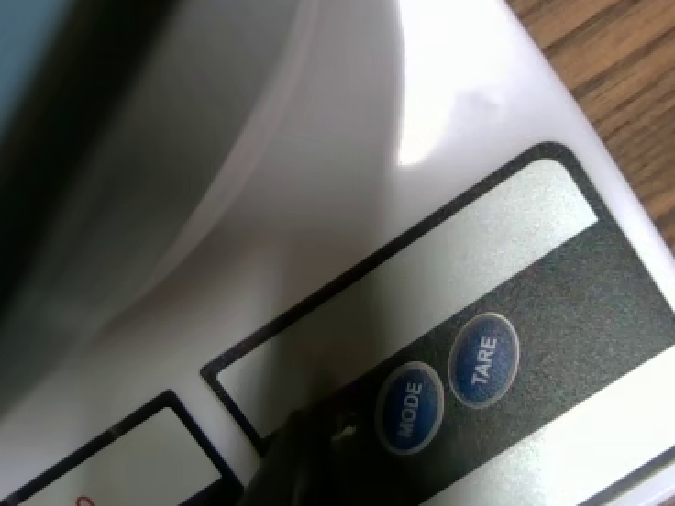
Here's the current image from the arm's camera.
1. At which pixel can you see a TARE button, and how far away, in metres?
481,360, 0.10 m
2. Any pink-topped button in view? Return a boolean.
False
